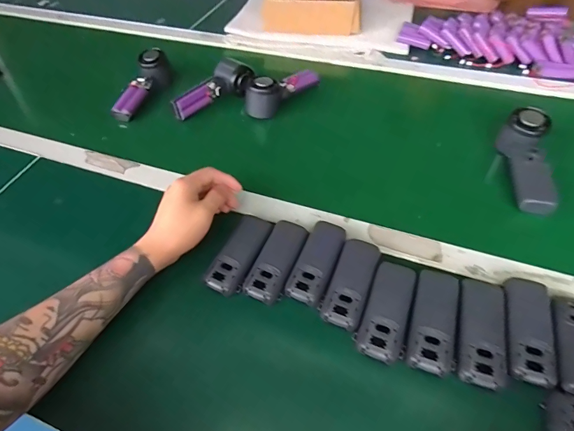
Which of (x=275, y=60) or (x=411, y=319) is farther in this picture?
(x=275, y=60)

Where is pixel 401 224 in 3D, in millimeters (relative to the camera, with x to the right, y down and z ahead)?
(200, 15, 678)

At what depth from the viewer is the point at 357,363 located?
0.90 m

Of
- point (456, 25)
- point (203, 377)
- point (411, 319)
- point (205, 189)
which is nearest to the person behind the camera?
point (411, 319)

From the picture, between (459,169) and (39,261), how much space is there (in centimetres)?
99.2

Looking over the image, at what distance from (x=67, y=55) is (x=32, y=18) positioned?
0.599ft

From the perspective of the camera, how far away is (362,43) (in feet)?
2.67

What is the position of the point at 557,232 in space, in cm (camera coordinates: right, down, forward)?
(39.9, 2.5, 59.4)

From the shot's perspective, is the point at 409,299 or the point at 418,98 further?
the point at 418,98

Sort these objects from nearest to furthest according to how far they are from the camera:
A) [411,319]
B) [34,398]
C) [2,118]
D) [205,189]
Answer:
[34,398] → [411,319] → [205,189] → [2,118]

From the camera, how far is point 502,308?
15.72 inches

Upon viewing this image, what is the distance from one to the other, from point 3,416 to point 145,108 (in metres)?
0.52

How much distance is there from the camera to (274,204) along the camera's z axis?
1.627ft

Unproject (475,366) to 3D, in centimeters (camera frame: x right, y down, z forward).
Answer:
(17.5, 14.2, 36.6)

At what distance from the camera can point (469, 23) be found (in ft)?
2.50

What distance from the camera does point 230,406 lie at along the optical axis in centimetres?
86.8

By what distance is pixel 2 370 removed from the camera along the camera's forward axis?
0.29 metres

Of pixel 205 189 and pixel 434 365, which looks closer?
pixel 434 365

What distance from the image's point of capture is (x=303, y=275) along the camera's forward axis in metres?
0.42

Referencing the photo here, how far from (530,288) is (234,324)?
63.6 cm

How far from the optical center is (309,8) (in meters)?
0.79

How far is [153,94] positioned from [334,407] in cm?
79.2

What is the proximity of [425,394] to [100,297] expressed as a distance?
0.75m
